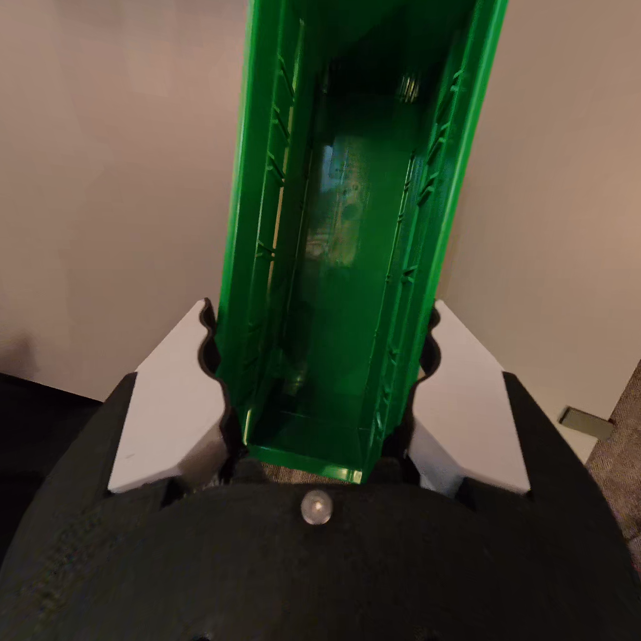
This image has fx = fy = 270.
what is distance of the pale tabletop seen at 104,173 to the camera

27.1 cm

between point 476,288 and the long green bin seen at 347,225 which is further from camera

point 476,288

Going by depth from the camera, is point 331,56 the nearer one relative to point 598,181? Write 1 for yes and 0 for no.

1

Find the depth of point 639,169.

21.4 cm

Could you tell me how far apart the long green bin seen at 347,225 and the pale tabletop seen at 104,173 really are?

26.0 cm

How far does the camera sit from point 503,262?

24.1 cm

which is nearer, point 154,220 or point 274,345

point 274,345

